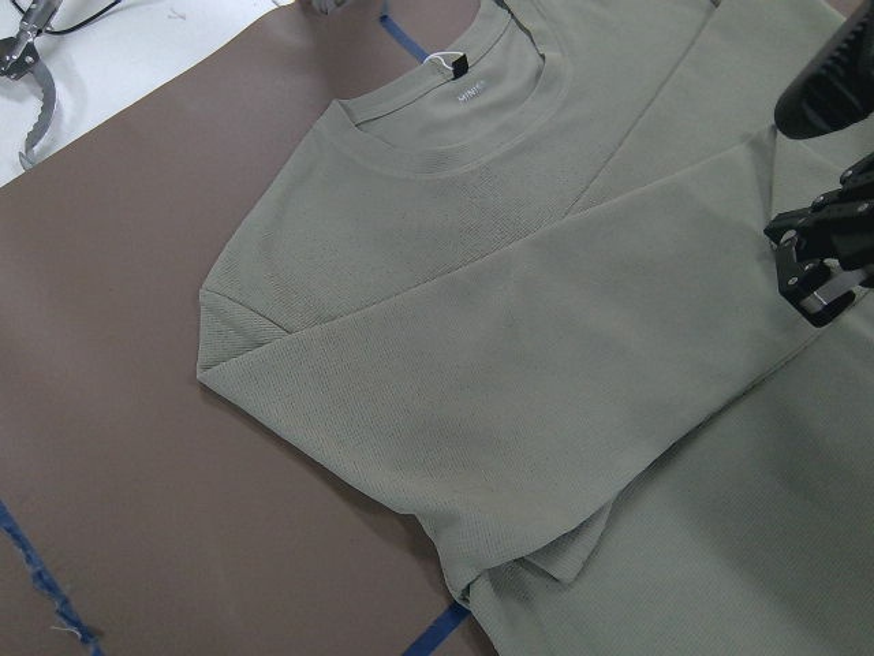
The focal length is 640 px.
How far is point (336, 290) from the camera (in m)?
0.406
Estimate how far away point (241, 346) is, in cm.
39.2
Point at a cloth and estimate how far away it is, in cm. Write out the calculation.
Position in the image: (496, 287)
Edge pixels: (251, 212), (787, 362)
Size in the image = √((787 - 251)² + (362 - 212)²) = 557 px
True size ≈ 35.6 cm
Distance = focal length × true size / size in the image = 640 × 35.6 / 557 = 40.9 cm
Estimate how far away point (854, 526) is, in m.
0.354
